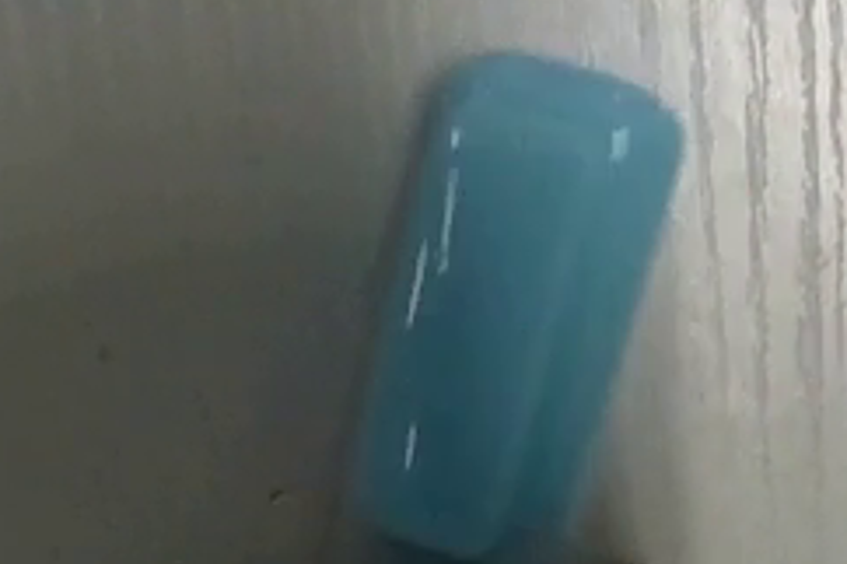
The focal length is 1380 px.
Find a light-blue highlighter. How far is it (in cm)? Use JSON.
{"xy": [547, 155], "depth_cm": 13.2}
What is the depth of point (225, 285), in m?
0.139
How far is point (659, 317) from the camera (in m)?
0.139
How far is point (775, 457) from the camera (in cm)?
14.3
